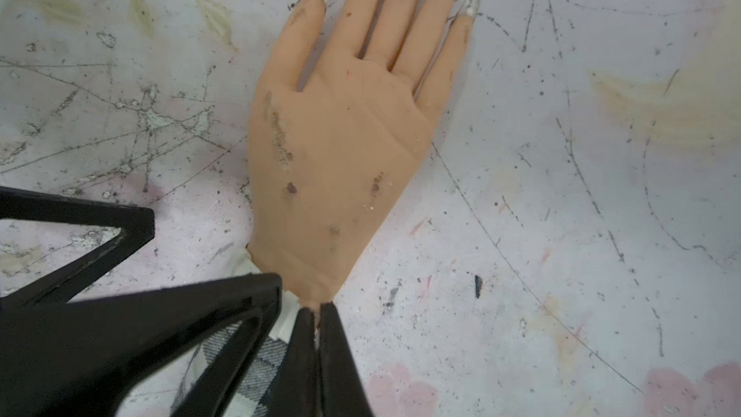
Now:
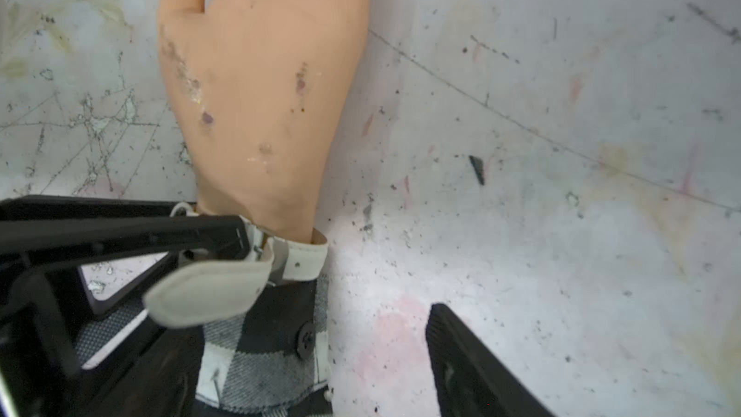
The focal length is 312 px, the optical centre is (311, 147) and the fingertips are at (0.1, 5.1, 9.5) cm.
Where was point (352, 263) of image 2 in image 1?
[367, 329]
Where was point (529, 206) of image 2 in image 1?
[498, 321]
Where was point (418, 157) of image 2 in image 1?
[443, 264]
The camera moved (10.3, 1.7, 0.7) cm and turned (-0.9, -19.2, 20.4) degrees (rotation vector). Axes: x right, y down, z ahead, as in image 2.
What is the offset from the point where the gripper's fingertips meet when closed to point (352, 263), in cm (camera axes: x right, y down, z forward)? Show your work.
In image 1: (367, 329)
Lens distortion: small
With the camera's turn undone = (367, 329) rotated by (0.9, 19.2, -20.4) degrees = (557, 296)
Parallax in x = 557 - 352 = 205 px
Pixels from centre = 557 - 311 = 246 px
Depth = (focal length * move right - pixels from centre * move ahead) / parallax = (312 * 10.3 - 246 * 0.7) / 205 = (3213.6 - 172.2) / 205 = 3041.4 / 205 = 14.8 cm
Right of the camera ~ 1.9 cm
Down from the camera ~ 5.1 cm
From the fingertips = (right, down, depth) - fingertips = (1.9, 5.1, 14.8) - (0.1, 5.1, 9.5) = (1.8, 0.0, 5.3) cm
Between the fingers? no
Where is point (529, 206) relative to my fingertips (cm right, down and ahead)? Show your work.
In image 1: (498, 321)
Lens distortion: small
With the camera's turn undone = (498, 321) rotated by (0.9, 19.2, -20.4) degrees = (758, 253)
Parallax in x = 758 - 529 = 229 px
Pixels from centre = 758 - 311 = 447 px
Depth = (focal length * move right - pixels from centre * move ahead) / parallax = (312 * 10.3 - 447 * 0.7) / 229 = (3213.6 - 312.9) / 229 = 2900.7 / 229 = 12.7 cm
Right of the camera = (x - centre x) * depth / focal length = (529 - 311) * 12.7 / 312 = 8.9 cm
Down from the camera = (y - centre y) * depth / focal length = (206 - 147) * 12.7 / 312 = 2.4 cm
From the fingertips = (right, down, depth) - fingertips = (8.9, 2.4, 12.7) - (0.1, 5.1, 9.5) = (8.8, -2.7, 3.2) cm
Between the fingers? no
